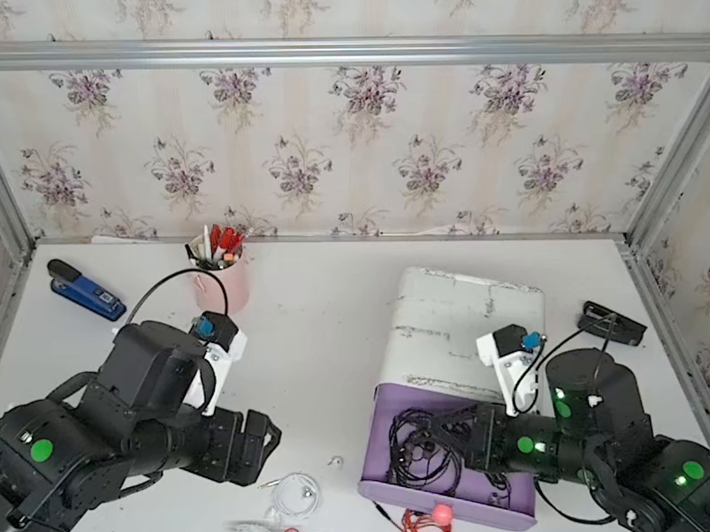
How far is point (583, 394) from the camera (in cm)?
53.8
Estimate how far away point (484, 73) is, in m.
1.032
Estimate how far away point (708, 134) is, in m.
1.064
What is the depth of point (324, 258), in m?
1.203
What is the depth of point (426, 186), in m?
1.195
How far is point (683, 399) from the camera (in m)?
1.025
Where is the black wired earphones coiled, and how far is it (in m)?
(499, 481), 0.767 m
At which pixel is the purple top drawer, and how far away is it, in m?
(404, 461), 0.770 m
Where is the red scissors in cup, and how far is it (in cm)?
(227, 239), 106.2 cm
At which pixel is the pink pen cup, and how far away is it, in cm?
(235, 277), 105.1 cm
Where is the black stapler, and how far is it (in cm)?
(595, 317), 109.3 cm
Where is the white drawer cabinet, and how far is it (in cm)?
(438, 320), 82.4 cm
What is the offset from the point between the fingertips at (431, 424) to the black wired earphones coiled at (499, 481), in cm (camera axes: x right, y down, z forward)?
9.0, 7.7, 5.0
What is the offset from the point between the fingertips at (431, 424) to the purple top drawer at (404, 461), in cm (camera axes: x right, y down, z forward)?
-2.2, 5.4, 5.3
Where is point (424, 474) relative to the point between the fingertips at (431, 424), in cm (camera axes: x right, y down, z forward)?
-0.7, 5.5, -0.1
